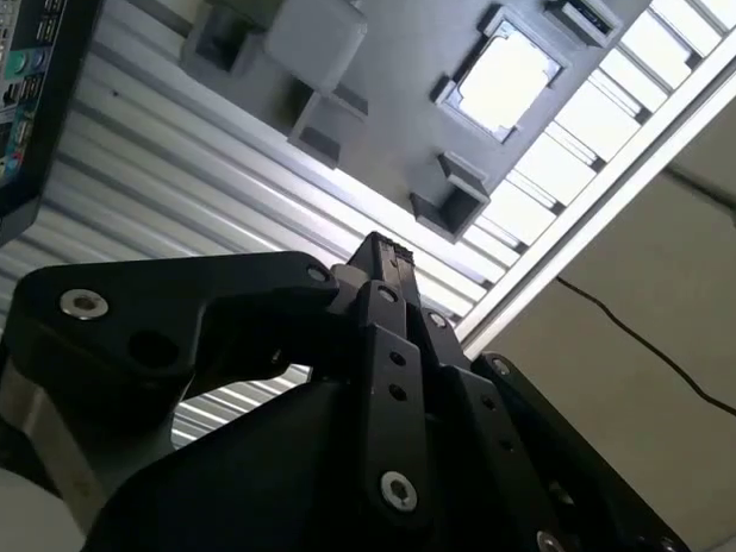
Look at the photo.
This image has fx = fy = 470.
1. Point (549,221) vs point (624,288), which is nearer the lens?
Going with point (549,221).
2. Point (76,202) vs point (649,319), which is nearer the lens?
Going with point (76,202).
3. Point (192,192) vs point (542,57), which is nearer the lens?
Going with point (542,57).
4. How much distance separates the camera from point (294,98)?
Looks like 29.8cm.
